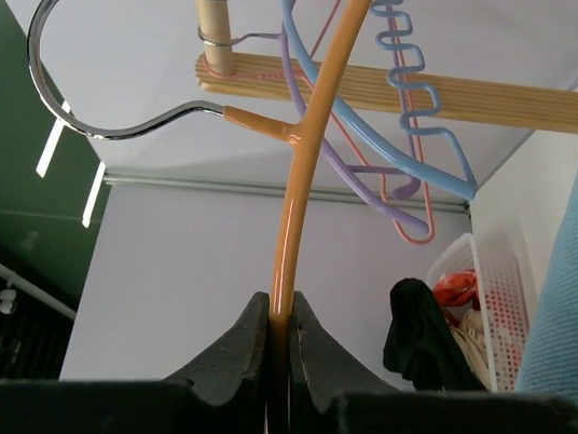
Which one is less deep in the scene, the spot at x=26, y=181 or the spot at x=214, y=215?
spot at x=214, y=215
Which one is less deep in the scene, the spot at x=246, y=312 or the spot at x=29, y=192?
spot at x=246, y=312
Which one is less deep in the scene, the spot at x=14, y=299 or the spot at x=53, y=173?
spot at x=53, y=173
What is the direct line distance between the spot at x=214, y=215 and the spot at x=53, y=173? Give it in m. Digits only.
1.14
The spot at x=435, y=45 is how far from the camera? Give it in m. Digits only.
0.69
